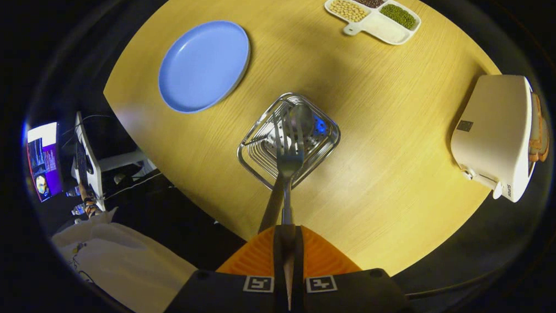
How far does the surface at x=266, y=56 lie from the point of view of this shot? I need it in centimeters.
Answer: 25.4
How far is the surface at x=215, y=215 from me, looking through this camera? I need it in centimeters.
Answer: 33.2
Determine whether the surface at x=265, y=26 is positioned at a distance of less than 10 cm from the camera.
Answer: no
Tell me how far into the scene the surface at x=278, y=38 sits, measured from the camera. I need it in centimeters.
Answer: 24.2
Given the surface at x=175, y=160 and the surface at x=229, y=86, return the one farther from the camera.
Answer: surface at x=175, y=160
